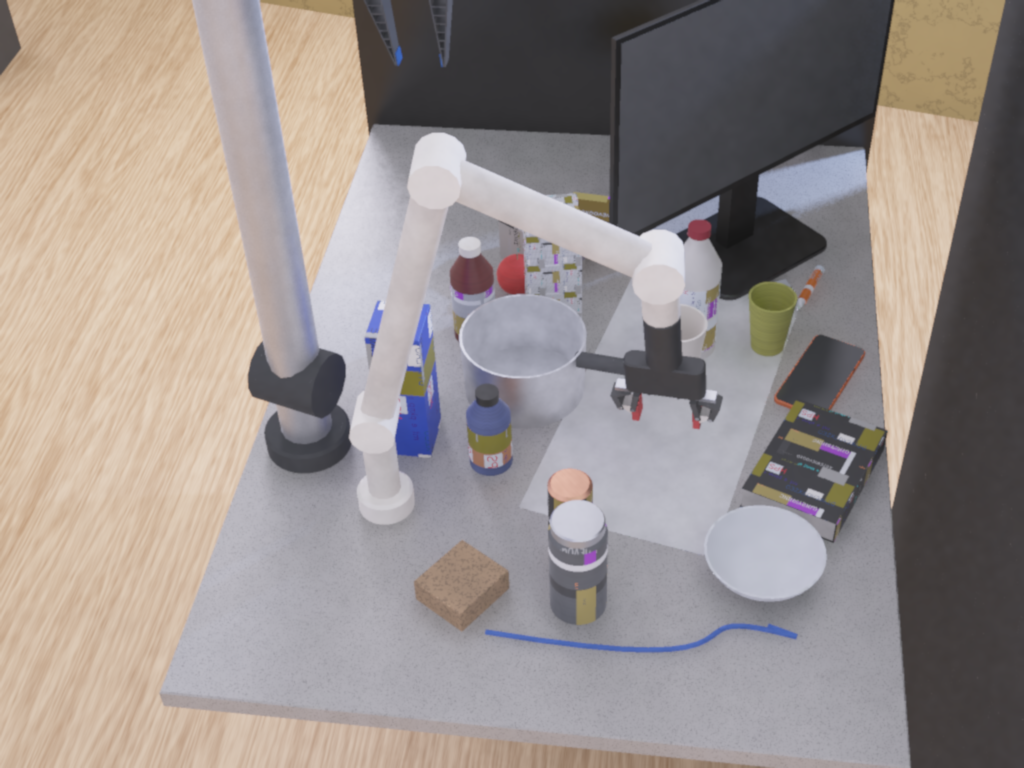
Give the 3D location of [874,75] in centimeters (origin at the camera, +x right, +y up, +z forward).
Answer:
(54.2, 46.2, 211.5)

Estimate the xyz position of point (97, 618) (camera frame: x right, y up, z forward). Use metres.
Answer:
(-0.842, -0.476, 2.871)

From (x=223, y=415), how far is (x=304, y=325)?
1.637m

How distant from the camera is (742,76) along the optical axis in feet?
6.314

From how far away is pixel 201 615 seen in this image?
5.528 ft

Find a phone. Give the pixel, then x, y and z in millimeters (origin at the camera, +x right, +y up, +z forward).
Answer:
(820, 373), at (424, 14, 1941)

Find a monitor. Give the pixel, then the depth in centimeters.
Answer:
(737, 117), 196.7 centimeters

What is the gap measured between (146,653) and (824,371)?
60.70 inches

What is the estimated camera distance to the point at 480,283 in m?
1.943

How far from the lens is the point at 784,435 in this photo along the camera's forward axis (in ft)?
5.971

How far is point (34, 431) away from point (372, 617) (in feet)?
6.114

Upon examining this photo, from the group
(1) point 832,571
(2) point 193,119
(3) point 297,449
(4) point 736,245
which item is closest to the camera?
(1) point 832,571

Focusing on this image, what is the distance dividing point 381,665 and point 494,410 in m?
0.350

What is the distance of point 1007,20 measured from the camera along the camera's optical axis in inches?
83.92

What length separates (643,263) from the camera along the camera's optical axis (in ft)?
4.758

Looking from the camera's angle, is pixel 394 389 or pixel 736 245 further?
pixel 736 245

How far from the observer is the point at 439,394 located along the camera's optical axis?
6.395 ft

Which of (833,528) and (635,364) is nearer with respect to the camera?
(635,364)

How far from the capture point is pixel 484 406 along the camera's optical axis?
1.767 metres
